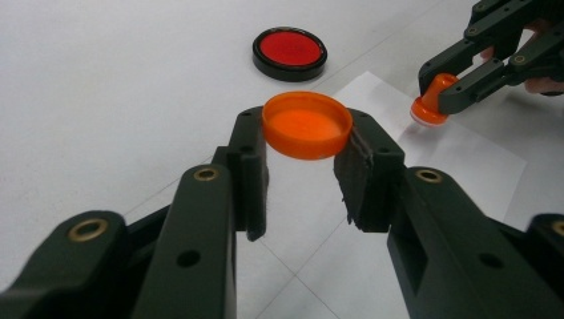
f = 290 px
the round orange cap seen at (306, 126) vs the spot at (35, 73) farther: The spot at (35, 73)
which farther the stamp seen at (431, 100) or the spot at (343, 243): The stamp seen at (431, 100)
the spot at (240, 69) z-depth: 0.257 meters
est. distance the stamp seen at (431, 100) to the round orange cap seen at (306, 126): 0.135 meters
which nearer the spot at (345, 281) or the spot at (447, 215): The spot at (447, 215)
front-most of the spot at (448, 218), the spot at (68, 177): The spot at (448, 218)
